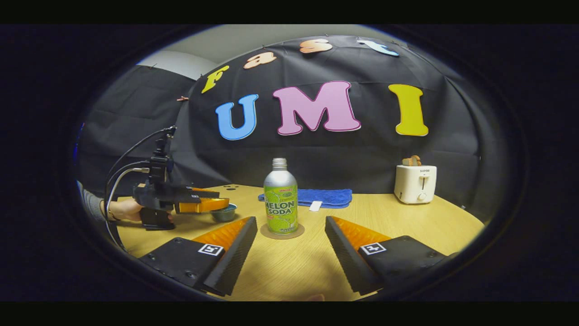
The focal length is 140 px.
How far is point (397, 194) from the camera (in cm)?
42.1
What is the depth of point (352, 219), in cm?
33.1
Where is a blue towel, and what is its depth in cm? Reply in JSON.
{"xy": [334, 198], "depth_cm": 48.4}
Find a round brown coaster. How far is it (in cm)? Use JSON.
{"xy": [264, 229], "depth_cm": 30.5}
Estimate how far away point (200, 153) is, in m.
0.860
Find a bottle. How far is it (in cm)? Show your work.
Pixel: (280, 184)
Edge pixels: (264, 196), (297, 196)
Apparent size = 297 - 264 = 33 px
True size ≈ 6.1 cm
Distance = focal length · true size / apparent size = 140 · 6.1 / 33 = 25.9 cm
